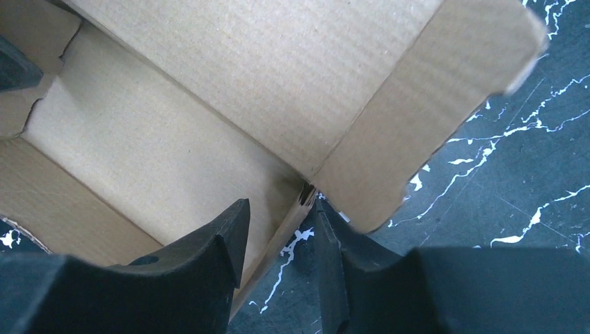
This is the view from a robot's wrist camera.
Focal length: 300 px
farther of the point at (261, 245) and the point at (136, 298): point at (261, 245)
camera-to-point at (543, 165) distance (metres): 0.157
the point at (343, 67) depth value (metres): 0.109
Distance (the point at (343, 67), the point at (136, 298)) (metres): 0.095
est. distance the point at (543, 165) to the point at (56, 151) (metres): 0.290
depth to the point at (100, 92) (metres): 0.185
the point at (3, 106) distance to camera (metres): 0.176
